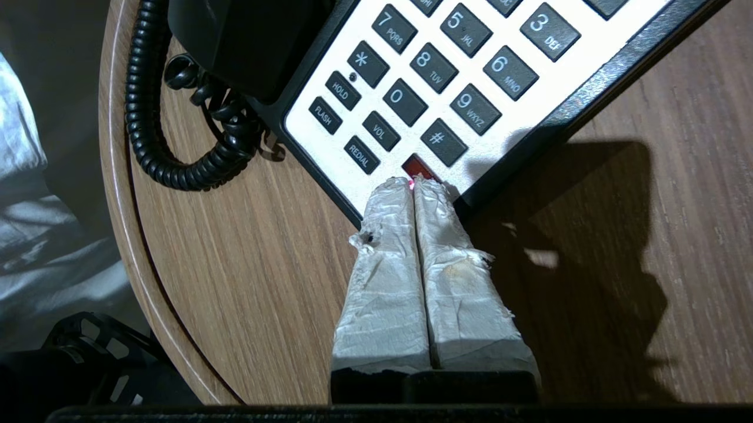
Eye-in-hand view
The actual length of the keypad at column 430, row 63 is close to 15 mm.
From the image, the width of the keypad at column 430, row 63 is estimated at 10 mm.
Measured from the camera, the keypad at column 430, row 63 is 132 mm away.
